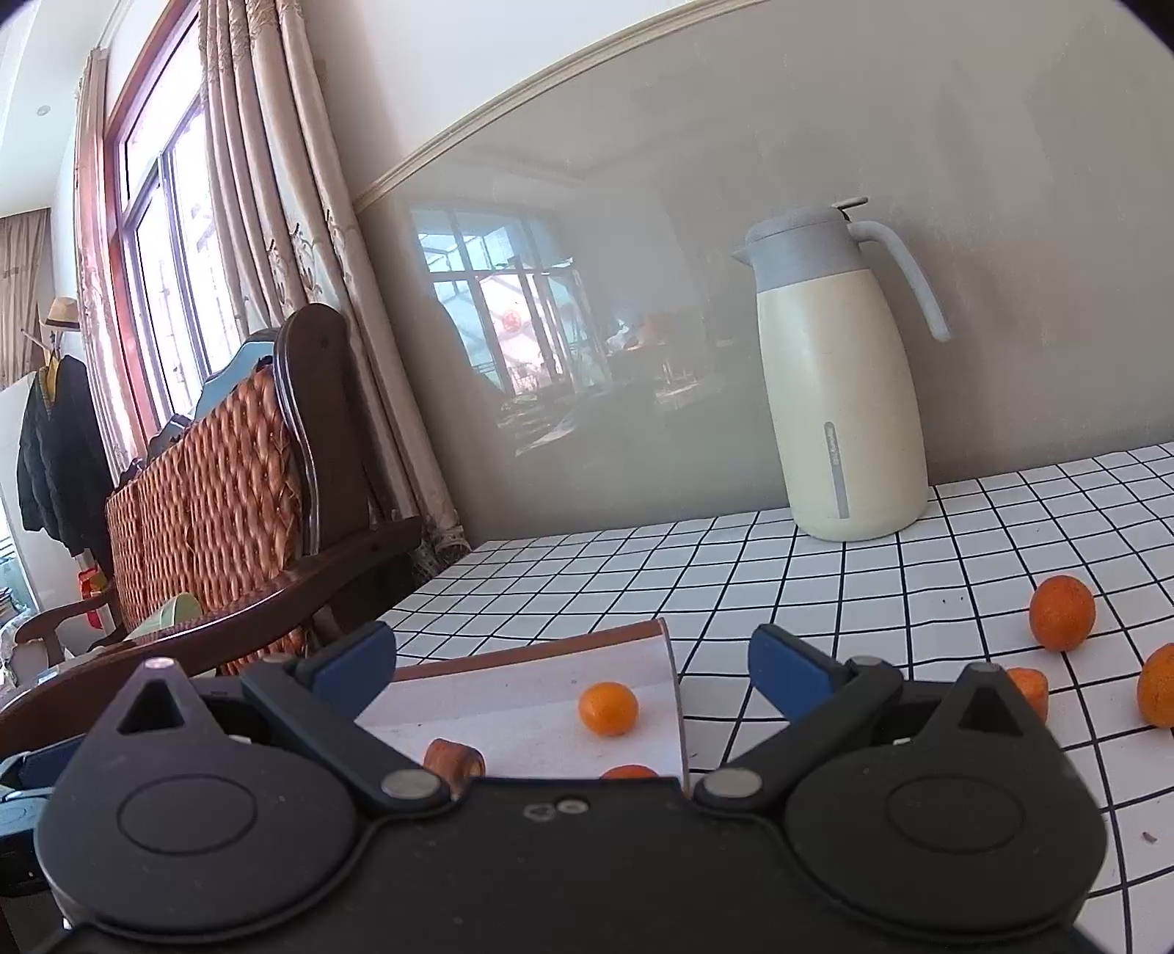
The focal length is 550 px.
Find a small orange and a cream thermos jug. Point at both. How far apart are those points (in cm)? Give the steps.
Small orange: pixel (607, 709), depth ≈ 28.0 cm
Cream thermos jug: pixel (836, 397), depth ≈ 38.4 cm
Difference across the image ≈ 26.5 cm
Depth difference = 38.4 − 28.0 = 10.4 cm
Total distance = √(difference across the image² + depth difference²) = √(26.5² + 10.4²) = 28.5 cm
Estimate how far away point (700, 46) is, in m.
0.430
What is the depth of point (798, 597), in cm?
36.9
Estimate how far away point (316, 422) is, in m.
0.675
